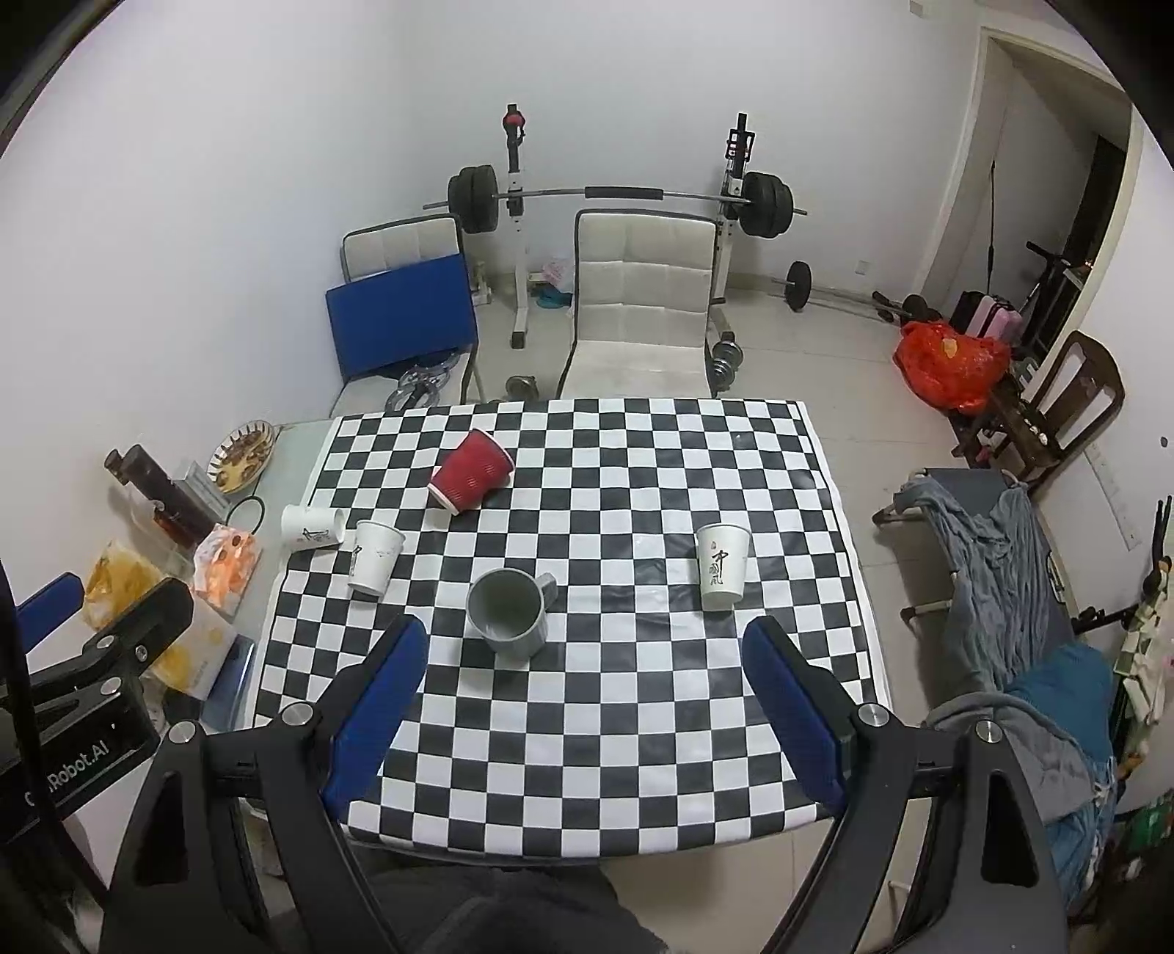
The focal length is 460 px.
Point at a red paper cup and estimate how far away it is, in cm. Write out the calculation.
Location: (470, 470)
Opposite edges: (441, 506), (498, 445)
Size in the image = √((498 − 441)² + (506 − 445)²) = 83 px
Real size ≈ 11.7 cm
Distance = focal length × real size / size in the image = 460 × 11.7 / 83 = 64.8 cm
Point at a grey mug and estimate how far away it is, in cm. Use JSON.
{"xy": [508, 611], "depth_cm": 51.4}
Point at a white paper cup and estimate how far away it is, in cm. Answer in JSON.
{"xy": [312, 527], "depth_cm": 58.0}
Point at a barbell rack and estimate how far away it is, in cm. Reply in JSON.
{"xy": [624, 194], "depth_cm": 161.4}
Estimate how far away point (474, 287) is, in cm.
223.3
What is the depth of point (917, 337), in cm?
179.5
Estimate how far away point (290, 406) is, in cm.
100.5
